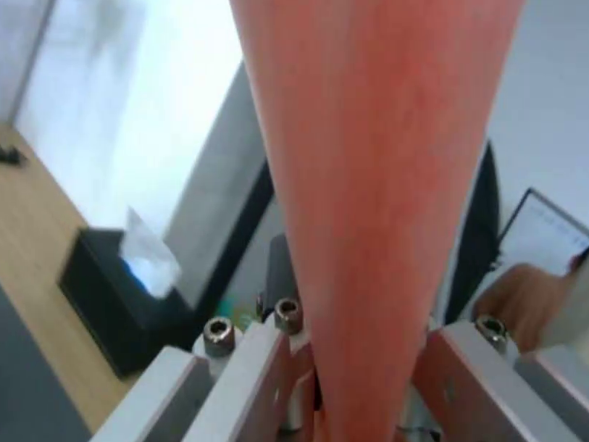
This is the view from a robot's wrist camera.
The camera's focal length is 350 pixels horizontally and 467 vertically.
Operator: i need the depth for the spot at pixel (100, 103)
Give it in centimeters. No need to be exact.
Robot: Depth: 79 cm.
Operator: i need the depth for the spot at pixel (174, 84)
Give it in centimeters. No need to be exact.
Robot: Depth: 71 cm.
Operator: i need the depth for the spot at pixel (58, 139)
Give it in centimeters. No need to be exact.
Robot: Depth: 84 cm.
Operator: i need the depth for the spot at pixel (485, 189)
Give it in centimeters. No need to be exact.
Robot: Depth: 126 cm.
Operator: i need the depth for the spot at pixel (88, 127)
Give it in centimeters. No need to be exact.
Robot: Depth: 80 cm.
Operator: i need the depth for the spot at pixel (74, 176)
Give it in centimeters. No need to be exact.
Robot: Depth: 81 cm.
